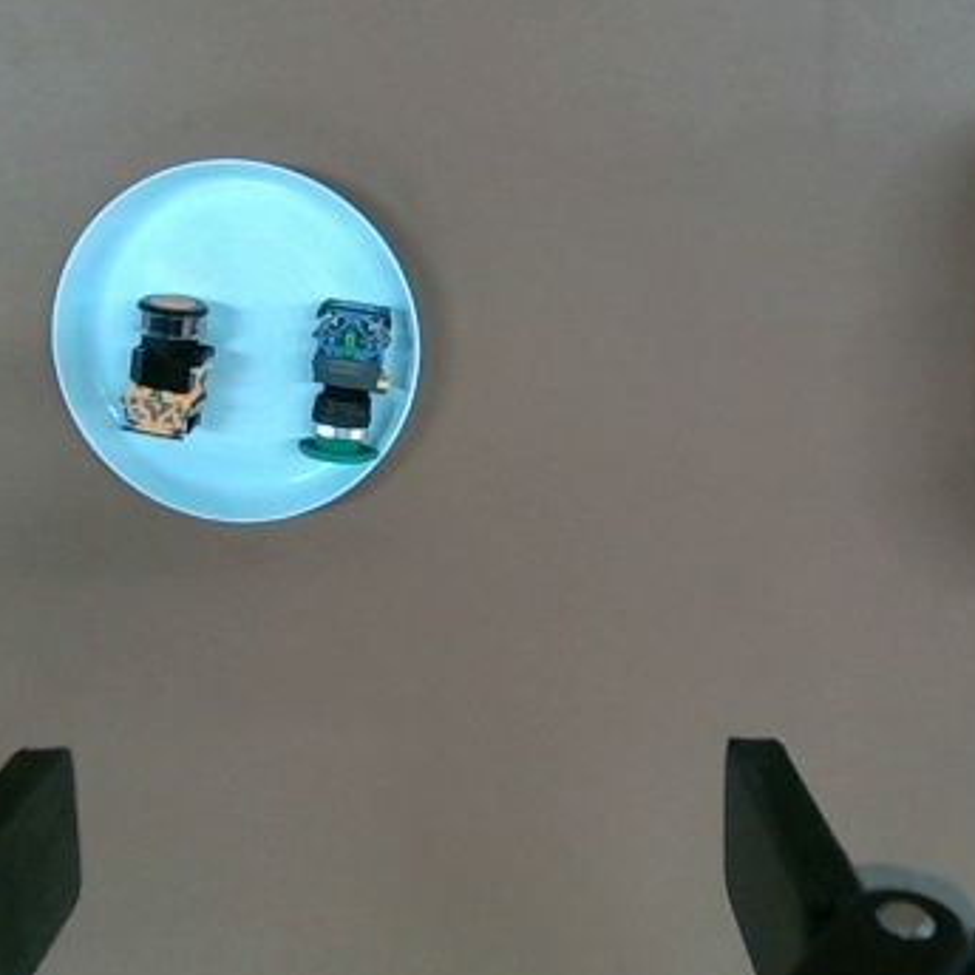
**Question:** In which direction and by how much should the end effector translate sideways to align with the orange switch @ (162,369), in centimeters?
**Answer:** That's 14.5 centimeters to the left.

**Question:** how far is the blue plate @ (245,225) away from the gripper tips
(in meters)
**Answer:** The blue plate @ (245,225) is 0.423 meters away.

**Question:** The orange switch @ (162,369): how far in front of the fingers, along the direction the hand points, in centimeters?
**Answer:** About 38.1 centimeters, forward only.

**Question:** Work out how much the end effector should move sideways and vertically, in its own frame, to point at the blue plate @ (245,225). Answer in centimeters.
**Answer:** Move the gripper 10.7 centimeters to the left and 9.0 centimeters up.

